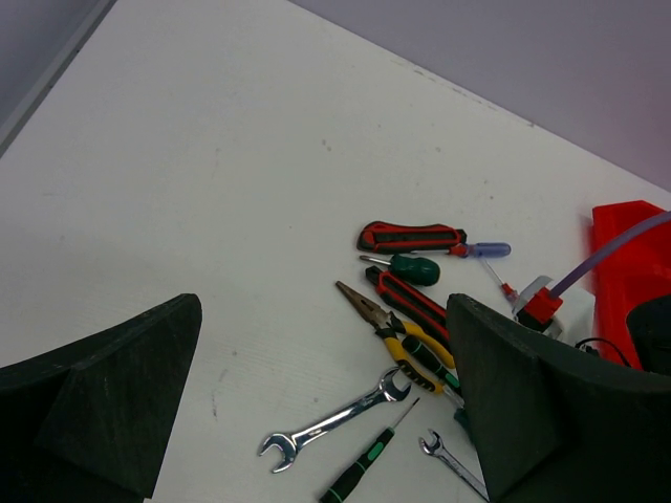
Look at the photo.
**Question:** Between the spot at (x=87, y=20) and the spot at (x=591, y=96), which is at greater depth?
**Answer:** spot at (x=591, y=96)

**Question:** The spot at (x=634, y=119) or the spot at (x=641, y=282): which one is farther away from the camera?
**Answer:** spot at (x=634, y=119)

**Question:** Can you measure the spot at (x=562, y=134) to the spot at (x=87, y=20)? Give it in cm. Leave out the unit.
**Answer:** 75.4

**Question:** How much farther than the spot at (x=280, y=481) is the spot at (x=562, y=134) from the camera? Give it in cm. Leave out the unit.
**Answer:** 37.6

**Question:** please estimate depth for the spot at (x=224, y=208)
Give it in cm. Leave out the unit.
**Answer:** 44.5

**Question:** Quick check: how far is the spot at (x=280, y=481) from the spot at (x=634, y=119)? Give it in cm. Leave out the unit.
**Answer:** 77.8

